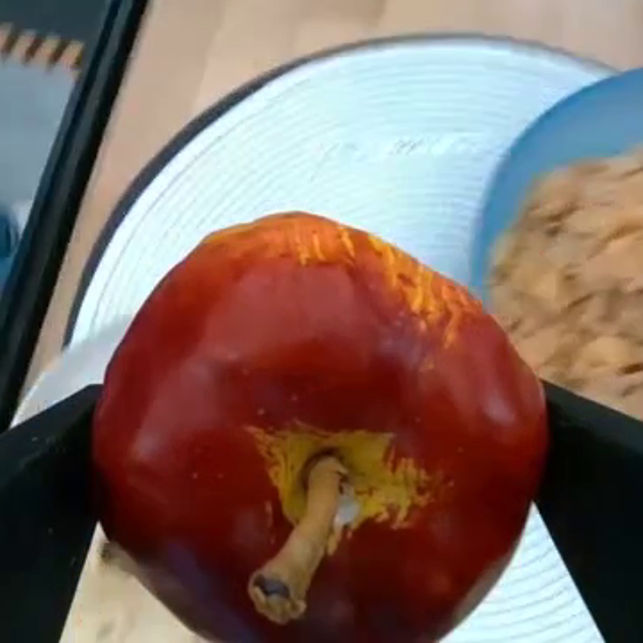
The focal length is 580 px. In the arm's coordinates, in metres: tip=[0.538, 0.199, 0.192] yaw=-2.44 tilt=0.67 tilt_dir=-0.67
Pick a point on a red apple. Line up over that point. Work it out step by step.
Red apple: pixel (317, 420)
Spot straight below the gripper: (306, 416)
Offset right in the image ~ 0.003 m
Offset up in the image ~ -0.005 m
Image right, in the arm's axes = (cos(yaw), sin(yaw)) = (cos(-2.44), sin(-2.44)) = (-0.764, -0.645)
Image up, in the arm's axes = (-sin(yaw), cos(yaw)) = (0.645, -0.764)
Move = offset right * image right + offset up * image up = 0.003 * (-0.764, -0.645) + (-0.005) * (0.645, -0.764) = (-0.006, 0.002) m
New position = tip + move = (0.538, 0.199) + (-0.006, 0.002) = (0.532, 0.201) m
Length of the move = sqrt((-0.006)**2 + 0.002**2) = 0.006 m
Lined up already (within 0.02 m)? 0.006 < 0.02, so yes
